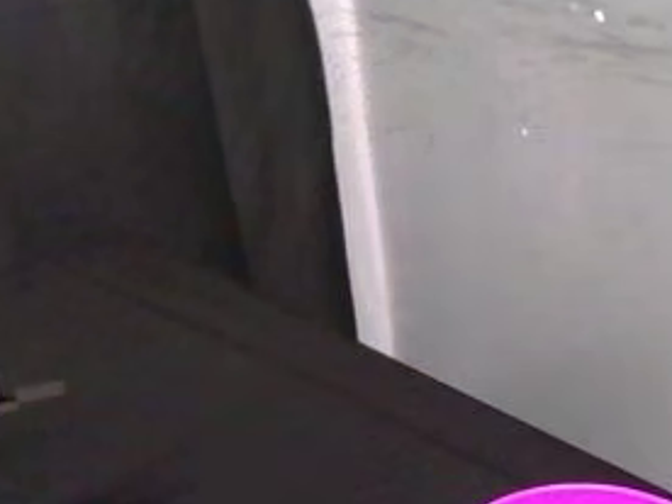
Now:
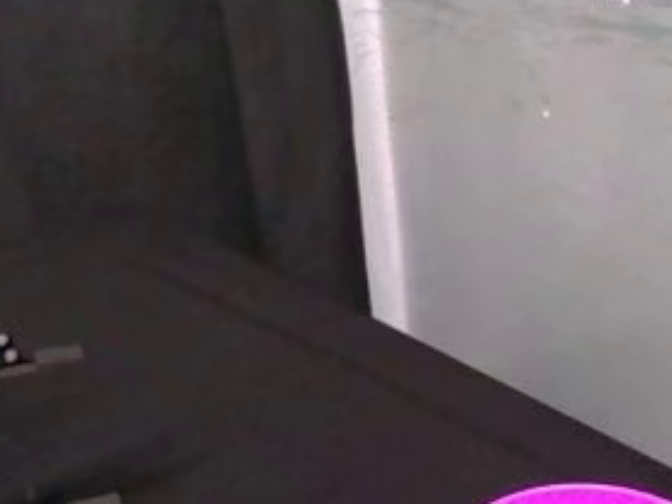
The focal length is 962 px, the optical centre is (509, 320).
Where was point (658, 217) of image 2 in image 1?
[638, 233]
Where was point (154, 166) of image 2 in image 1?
[136, 194]
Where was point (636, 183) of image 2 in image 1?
[615, 200]
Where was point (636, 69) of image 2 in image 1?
[612, 87]
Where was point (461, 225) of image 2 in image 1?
[443, 243]
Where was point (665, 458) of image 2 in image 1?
[652, 471]
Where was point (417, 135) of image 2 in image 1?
[398, 155]
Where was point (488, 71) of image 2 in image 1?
[466, 92]
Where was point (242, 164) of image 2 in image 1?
[223, 189]
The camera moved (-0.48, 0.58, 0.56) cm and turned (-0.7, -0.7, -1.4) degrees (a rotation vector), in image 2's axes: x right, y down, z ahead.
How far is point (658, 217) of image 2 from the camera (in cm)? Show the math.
Match in image 1: (638, 233)
Lens distortion: small
Without the rotation = (638, 233) rotated by (0.7, 0.7, 1.4) degrees = (652, 224)
Disparity in y = 224 - 217 = 7 px, too small to triangulate
Depth ≈ 82.3 cm
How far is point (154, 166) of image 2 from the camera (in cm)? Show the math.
Match in image 1: (136, 194)
Lens distortion: small
Without the rotation = (136, 194) rotated by (0.7, 0.7, 1.4) degrees = (152, 174)
Disparity in y = 174 - 166 = 8 px, too small to triangulate
Depth ≈ 86.0 cm
